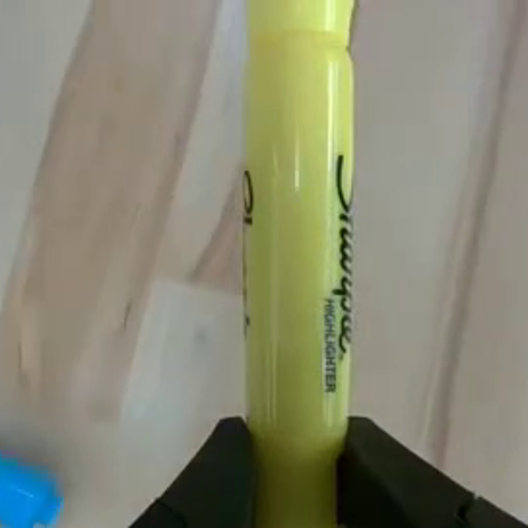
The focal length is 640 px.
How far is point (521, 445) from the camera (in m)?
0.20
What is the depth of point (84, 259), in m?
0.20
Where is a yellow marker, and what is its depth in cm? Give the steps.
Location: (299, 70)
Edges: (245, 321), (350, 321)
Apparent span = 350 - 245 = 105 px
Real span ~ 1.6 cm
Distance = focal length * real span / apparent span = 640 * 1.6 / 105 = 9.8 cm
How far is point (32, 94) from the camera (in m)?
0.20
